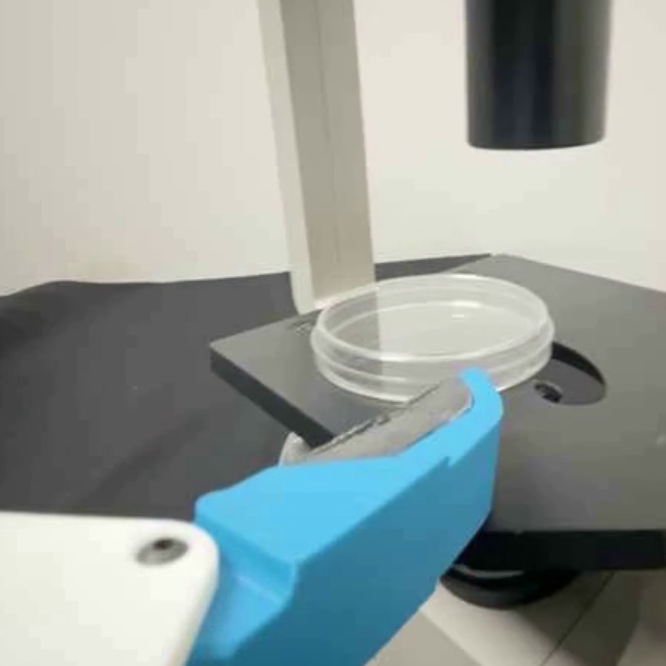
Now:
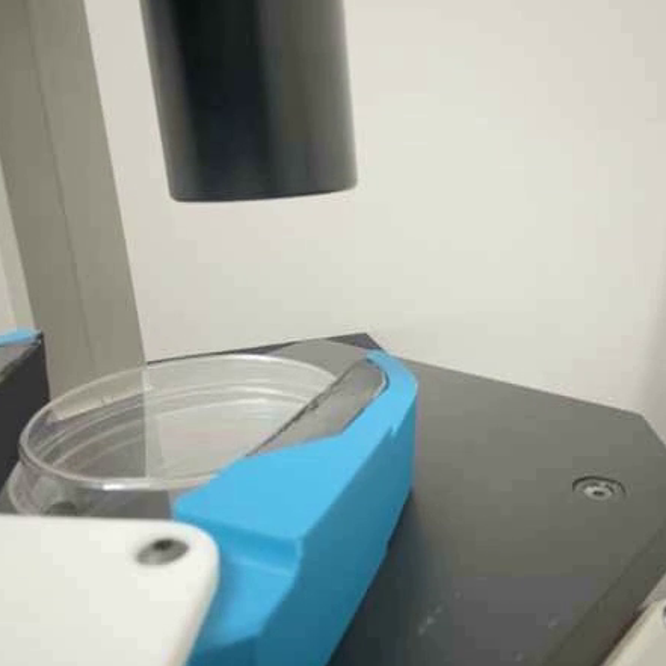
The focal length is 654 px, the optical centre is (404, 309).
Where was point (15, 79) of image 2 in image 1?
[308, 112]
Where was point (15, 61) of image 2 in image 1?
[310, 99]
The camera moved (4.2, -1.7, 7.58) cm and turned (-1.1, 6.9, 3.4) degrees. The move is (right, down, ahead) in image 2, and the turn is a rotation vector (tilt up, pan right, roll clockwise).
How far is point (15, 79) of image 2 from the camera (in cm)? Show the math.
Match in image 1: (308, 112)
Lens distortion: too large to triangulate
Estimated depth ≈ 22.0 cm
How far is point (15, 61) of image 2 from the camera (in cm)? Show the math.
Match in image 1: (310, 99)
Lens distortion: too large to triangulate
Estimated depth ≈ 21.9 cm
